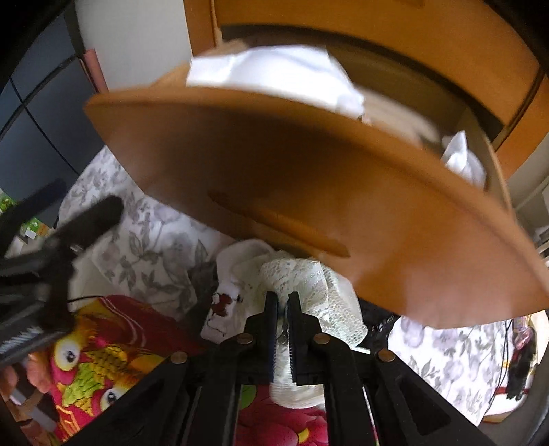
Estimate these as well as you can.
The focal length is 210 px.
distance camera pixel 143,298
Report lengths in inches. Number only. 11
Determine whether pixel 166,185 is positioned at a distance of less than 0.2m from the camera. Yes.
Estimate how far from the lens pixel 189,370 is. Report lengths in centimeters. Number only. 6
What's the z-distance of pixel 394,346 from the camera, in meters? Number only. 0.26
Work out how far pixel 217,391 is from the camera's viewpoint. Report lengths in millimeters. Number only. 48
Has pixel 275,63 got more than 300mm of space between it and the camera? No.
